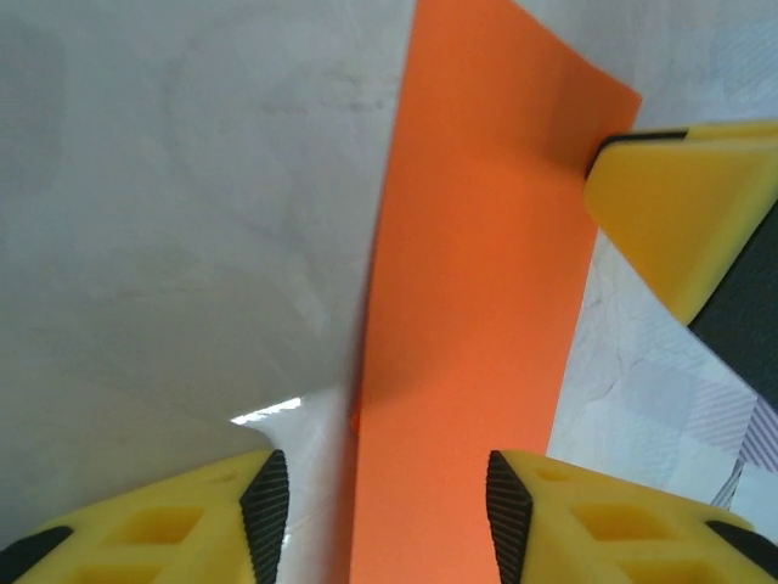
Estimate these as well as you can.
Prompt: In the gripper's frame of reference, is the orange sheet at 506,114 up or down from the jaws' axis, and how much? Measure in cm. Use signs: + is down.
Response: -6.1

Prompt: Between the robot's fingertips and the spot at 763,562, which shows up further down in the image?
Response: the spot at 763,562

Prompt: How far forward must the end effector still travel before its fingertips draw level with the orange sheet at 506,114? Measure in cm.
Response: 4.9

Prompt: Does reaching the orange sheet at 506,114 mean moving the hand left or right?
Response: right

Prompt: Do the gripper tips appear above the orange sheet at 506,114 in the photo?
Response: no

